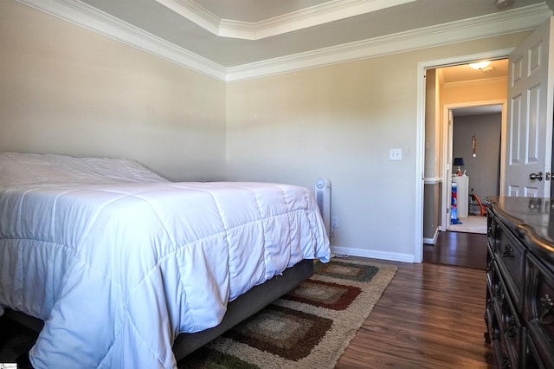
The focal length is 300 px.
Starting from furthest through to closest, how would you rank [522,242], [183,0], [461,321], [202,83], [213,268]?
[202,83] → [183,0] → [461,321] → [213,268] → [522,242]

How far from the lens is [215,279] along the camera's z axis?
1258mm

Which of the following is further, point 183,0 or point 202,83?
point 202,83

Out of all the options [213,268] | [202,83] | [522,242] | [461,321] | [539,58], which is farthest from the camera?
[202,83]

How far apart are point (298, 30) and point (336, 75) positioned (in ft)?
2.31

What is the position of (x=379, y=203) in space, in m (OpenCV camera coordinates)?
(1.11, 0.21, 3.29)

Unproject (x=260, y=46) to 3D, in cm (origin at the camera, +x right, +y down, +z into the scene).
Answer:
(-19, -155, 341)

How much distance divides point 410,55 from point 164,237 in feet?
10.1

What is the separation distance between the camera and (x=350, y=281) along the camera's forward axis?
8.38 feet

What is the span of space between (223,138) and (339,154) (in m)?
1.64

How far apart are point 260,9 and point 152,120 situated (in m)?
1.55

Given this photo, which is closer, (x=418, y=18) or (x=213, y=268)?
(x=213, y=268)

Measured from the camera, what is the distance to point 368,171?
10.9ft

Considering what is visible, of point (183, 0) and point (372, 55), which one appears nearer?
point (183, 0)

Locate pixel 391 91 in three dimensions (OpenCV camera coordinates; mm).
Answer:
(1204, -977, 3201)

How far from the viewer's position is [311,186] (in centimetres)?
364

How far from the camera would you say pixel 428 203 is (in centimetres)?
405

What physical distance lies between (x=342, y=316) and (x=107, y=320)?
1380mm

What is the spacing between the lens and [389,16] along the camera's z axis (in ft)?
8.95

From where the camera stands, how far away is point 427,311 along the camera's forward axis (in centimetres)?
201

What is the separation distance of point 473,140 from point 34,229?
8.45m

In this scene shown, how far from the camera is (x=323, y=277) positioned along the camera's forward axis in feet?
8.66

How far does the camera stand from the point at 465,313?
198cm
